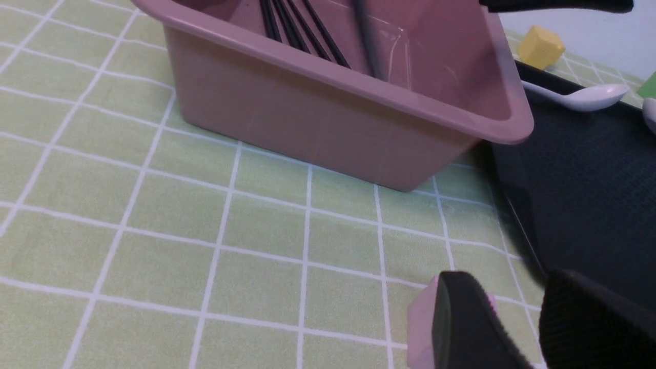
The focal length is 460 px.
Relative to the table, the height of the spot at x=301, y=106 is 0.054 m.
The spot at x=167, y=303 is 0.000 m above the table.
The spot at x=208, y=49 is 0.072 m above the table.
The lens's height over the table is 0.208 m.
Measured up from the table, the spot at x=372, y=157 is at 0.029 m.
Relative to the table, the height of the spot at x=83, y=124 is 0.000 m.
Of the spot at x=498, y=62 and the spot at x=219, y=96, the spot at x=219, y=96 is lower.
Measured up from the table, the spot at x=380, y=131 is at 0.055 m.
